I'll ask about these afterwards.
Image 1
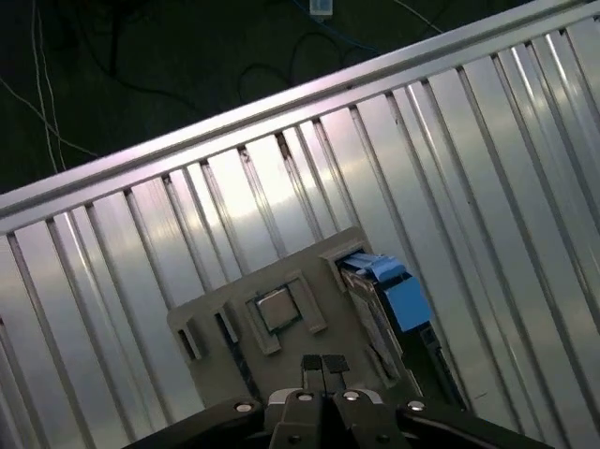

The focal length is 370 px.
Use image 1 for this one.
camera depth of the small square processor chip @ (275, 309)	0.348 m
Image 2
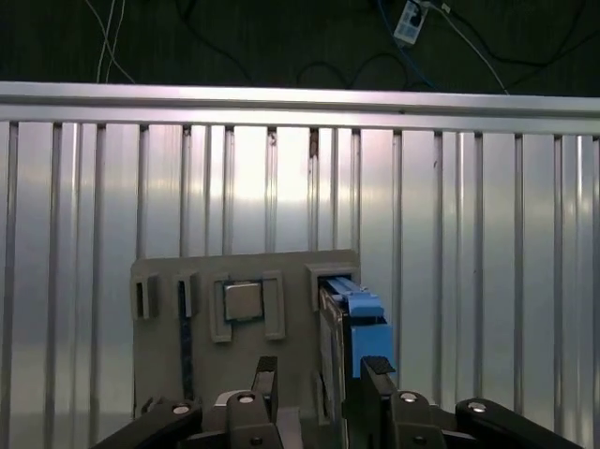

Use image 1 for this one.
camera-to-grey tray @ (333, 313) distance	0.359 m
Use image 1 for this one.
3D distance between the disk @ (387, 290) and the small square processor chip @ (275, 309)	0.161 m
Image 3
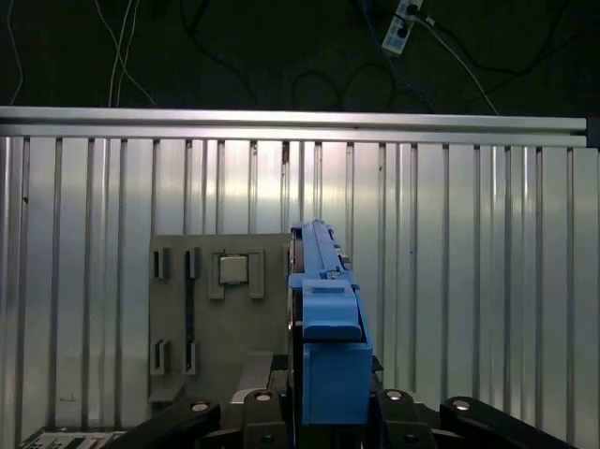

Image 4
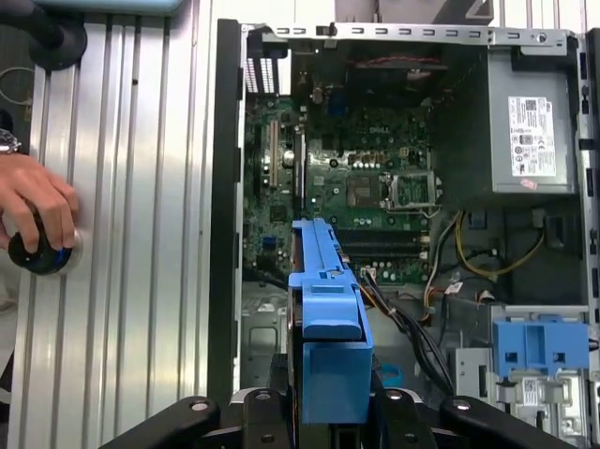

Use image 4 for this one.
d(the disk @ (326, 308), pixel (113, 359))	0.465 m
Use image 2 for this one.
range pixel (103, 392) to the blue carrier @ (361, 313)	0.280 m
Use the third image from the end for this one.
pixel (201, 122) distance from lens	0.350 m
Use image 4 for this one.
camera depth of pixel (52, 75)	0.511 m
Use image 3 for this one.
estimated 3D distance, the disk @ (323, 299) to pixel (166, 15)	1.488 m
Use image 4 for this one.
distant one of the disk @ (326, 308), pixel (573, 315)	pixel (573, 315)
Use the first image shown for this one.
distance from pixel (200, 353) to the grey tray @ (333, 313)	0.129 m
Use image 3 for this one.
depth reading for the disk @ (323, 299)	0.113 m
